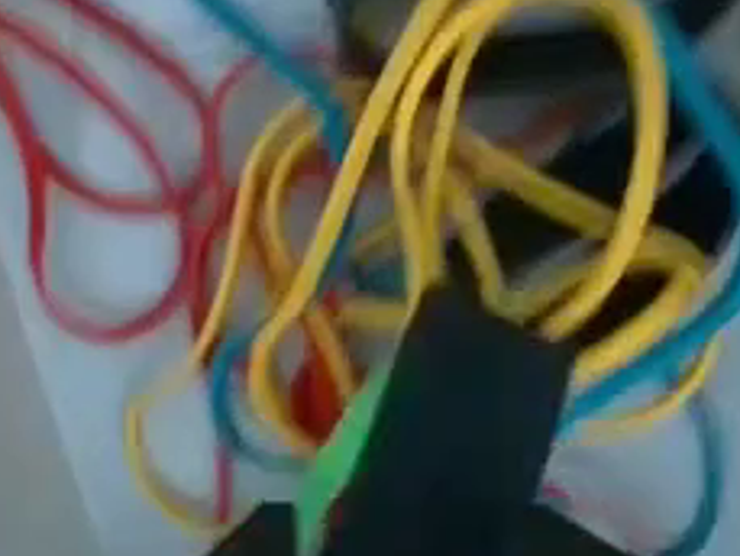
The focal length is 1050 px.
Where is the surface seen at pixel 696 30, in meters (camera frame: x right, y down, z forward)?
(0.044, -0.034, 0.152)

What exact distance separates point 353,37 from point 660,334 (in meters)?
0.061

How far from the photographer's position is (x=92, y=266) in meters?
0.177

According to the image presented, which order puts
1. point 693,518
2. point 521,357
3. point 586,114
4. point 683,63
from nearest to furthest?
point 521,357 < point 683,63 < point 586,114 < point 693,518

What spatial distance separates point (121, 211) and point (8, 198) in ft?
0.066

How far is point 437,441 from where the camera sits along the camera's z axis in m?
0.109

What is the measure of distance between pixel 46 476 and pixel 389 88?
9.2 cm

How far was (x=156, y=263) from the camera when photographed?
0.176 m

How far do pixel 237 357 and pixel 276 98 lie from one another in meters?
0.044

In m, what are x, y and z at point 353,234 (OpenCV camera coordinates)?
(-0.003, -0.007, 0.167)

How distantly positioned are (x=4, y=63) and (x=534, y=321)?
9.4cm

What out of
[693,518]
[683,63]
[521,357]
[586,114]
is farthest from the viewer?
[693,518]

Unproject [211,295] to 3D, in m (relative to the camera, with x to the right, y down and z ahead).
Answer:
(-0.027, 0.003, 0.177)

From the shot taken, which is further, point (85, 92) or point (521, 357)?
point (85, 92)

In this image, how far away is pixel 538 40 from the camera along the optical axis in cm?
14.9

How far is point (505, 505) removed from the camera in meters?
0.106

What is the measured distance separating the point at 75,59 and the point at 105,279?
37 mm

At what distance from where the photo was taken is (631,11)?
13.6 cm

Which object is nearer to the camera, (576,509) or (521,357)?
(521,357)

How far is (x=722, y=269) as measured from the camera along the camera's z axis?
15.3 cm

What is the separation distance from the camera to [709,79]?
16.3cm

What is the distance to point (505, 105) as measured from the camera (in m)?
0.163
